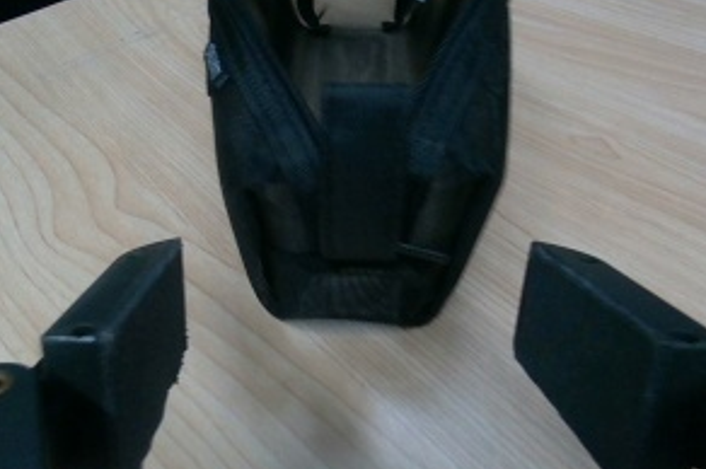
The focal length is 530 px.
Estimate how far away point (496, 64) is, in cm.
14.1
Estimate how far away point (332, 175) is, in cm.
12.5
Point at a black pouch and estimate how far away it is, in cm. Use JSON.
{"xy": [361, 109], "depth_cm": 11.9}
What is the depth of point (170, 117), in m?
0.247
